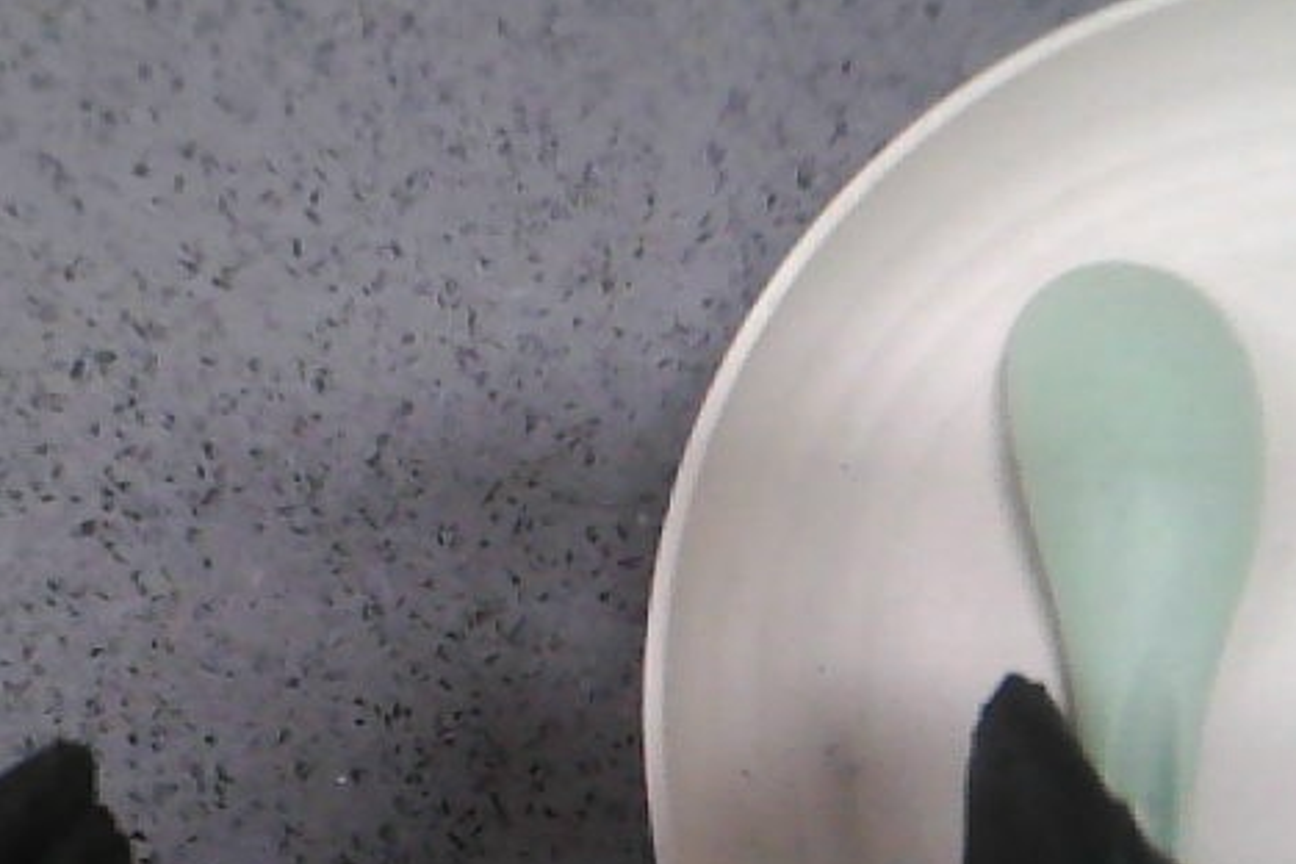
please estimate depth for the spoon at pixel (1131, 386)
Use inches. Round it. Roughly 8 inches.
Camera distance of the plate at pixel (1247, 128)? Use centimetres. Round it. Roughly 21 centimetres.
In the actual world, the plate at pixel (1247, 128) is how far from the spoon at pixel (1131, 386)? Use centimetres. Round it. Roughly 5 centimetres.
